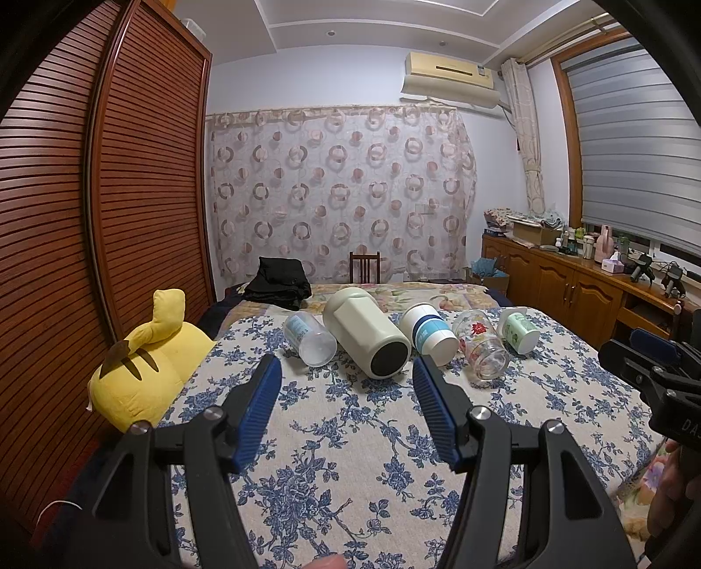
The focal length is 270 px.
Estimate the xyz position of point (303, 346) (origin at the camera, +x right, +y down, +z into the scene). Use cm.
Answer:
(-6.1, 7.5, 35.5)

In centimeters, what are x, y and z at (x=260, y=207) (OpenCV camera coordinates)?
(-71.7, -68.3, 205.2)

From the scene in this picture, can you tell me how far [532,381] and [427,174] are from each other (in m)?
2.072

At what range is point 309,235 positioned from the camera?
2.147 m

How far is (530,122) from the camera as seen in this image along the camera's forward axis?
153.2 cm

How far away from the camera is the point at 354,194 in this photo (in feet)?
6.797

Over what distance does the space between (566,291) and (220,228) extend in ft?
8.504

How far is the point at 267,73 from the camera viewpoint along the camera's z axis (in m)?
1.709

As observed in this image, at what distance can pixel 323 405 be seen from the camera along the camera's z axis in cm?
29.2

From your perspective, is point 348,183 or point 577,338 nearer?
point 577,338

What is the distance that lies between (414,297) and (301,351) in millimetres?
1107

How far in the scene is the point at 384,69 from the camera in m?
1.729

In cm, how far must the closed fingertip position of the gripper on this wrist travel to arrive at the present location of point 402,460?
15.8

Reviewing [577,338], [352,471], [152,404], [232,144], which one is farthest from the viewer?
[232,144]

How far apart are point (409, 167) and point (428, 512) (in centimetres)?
224.1

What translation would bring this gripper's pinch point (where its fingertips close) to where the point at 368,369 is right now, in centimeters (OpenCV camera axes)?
(2.4, 6.1, 19.0)

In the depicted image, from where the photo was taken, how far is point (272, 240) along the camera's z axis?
2.139m

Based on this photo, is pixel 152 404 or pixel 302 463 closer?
pixel 302 463

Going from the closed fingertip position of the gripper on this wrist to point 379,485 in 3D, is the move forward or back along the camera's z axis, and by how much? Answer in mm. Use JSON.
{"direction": "forward", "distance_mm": 57}

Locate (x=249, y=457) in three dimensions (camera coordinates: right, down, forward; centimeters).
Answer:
(-3.1, 5.3, 6.9)

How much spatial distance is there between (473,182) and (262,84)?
6.717ft

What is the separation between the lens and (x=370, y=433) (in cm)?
24.9

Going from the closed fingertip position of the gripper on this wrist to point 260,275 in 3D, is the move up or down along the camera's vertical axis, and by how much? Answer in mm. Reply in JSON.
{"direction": "up", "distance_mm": 120}

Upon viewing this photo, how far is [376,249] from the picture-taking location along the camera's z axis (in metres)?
2.213

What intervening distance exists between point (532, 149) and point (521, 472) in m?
2.407

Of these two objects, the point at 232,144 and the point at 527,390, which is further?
the point at 232,144

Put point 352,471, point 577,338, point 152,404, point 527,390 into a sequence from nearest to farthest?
point 352,471 < point 527,390 < point 577,338 < point 152,404
